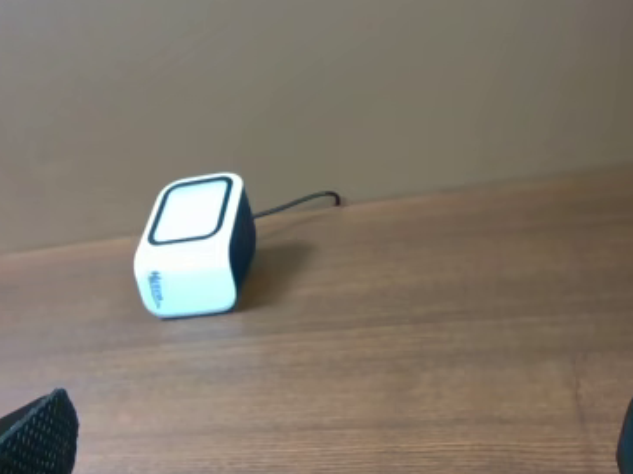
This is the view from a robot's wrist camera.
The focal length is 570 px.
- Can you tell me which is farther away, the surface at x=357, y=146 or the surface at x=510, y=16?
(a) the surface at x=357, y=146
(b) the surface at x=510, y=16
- (a) the surface at x=357, y=146
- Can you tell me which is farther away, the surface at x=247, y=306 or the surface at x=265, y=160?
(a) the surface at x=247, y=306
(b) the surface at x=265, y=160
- (b) the surface at x=265, y=160
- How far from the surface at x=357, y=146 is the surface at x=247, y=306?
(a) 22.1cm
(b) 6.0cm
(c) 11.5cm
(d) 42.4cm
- (a) 22.1cm
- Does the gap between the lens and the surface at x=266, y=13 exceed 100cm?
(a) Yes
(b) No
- (b) No
